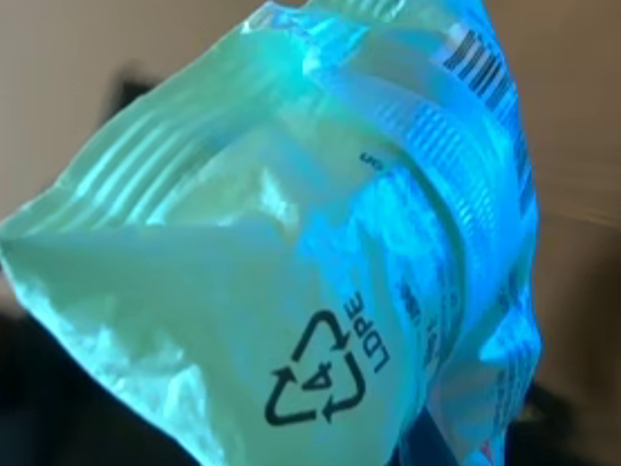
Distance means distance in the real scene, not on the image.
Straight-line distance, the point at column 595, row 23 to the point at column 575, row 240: 121 millimeters.
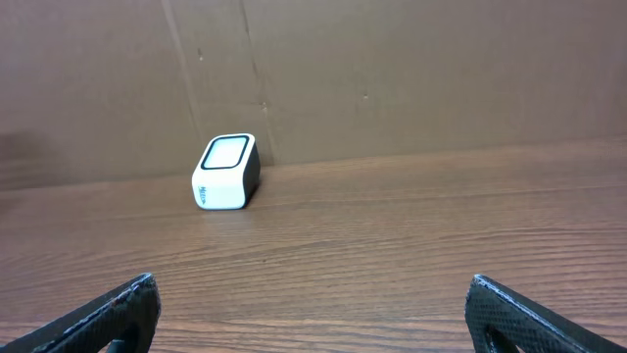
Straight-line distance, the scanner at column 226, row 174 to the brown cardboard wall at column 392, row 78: 329 millimeters.
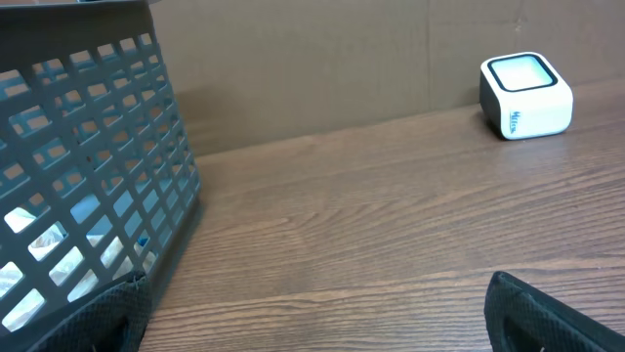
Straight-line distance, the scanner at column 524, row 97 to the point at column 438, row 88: 173 millimeters.
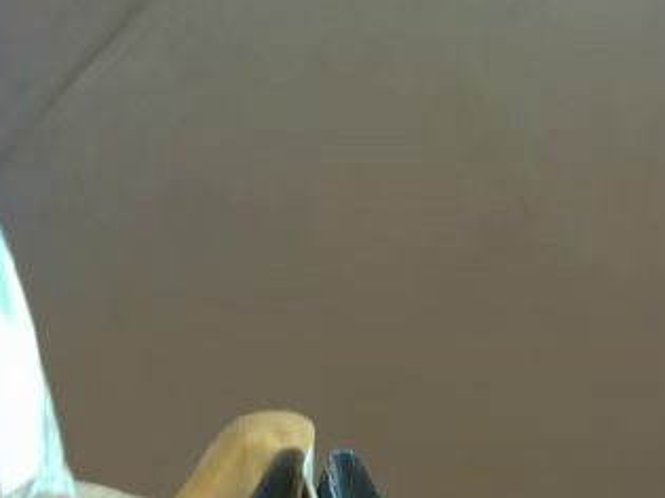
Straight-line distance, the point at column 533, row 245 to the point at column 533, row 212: 24 millimeters.
